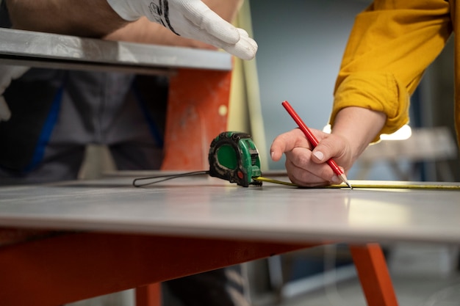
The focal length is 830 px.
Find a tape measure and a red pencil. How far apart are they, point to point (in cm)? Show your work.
Tape measure: pixel (234, 158), depth ≈ 109.0 cm
Red pencil: pixel (314, 141), depth ≈ 106.4 cm
Gap in the image plane ≈ 10.4 cm
Depth gap = 109.0 - 106.4 = 2.6 cm
Total distance = √(gap in the image plane² + depth gap²) = √(10.4² + 2.6²) = 10.7 cm
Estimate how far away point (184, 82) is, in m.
1.556
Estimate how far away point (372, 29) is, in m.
1.194
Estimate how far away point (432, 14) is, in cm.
118.1
